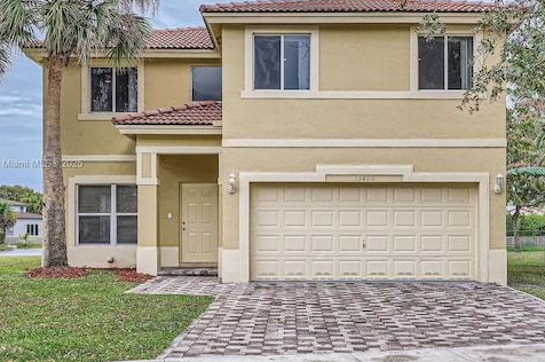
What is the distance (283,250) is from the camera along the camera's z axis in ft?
49.5

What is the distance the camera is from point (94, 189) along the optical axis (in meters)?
18.5

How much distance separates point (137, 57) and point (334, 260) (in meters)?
7.33

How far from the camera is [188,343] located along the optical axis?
884 centimetres

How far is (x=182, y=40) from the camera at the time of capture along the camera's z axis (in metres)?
18.9

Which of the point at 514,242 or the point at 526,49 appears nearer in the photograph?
the point at 526,49

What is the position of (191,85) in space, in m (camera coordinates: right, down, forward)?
(-2.24, -2.66, 18.59)

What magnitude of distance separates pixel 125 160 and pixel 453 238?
8.99 m

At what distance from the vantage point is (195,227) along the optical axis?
18.2 meters

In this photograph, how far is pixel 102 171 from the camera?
1832 centimetres

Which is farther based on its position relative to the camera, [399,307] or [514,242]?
[514,242]

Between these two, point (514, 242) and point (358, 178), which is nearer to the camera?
point (358, 178)

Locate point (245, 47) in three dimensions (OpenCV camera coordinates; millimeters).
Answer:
(-600, -2984, 14844)

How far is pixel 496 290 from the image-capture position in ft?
44.8

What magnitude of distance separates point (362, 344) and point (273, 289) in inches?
217

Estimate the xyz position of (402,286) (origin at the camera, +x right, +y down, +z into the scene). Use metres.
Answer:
(2.79, 2.27, 14.19)

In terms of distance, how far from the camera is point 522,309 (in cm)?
1131

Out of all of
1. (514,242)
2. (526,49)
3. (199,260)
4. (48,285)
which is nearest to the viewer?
(526,49)

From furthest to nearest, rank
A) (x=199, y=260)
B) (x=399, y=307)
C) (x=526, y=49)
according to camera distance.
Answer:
(x=199, y=260) > (x=399, y=307) > (x=526, y=49)

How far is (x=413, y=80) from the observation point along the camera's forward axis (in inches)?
579

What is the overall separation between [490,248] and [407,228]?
1896 millimetres

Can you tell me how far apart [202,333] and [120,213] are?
9.54 meters

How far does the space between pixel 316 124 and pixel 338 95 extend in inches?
31.6
